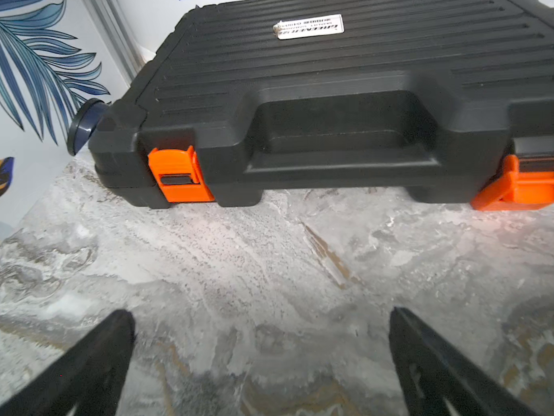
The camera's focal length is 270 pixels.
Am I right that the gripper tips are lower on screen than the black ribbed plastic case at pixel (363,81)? Yes.
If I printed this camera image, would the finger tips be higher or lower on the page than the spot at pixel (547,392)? The finger tips are higher in the camera image.
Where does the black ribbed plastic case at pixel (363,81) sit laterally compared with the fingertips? 7 cm to the right, more or less.
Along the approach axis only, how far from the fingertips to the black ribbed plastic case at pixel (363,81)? Something like 13 cm.
